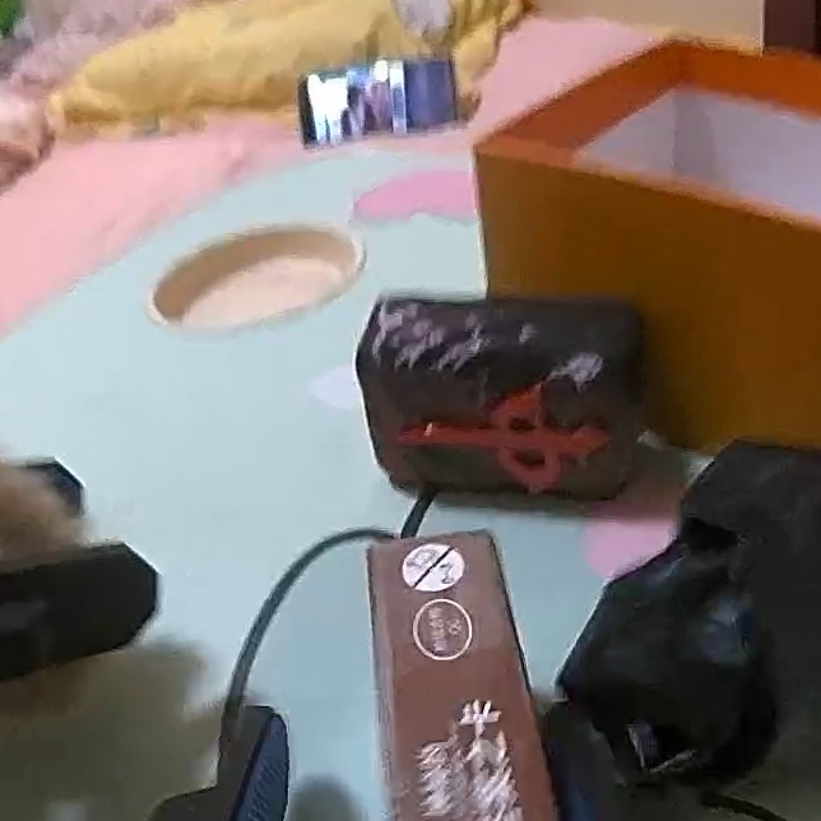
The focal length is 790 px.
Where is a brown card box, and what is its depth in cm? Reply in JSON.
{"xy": [468, 743], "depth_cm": 8.8}
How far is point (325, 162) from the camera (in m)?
0.34
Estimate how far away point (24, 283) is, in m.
0.58
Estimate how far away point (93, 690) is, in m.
0.15
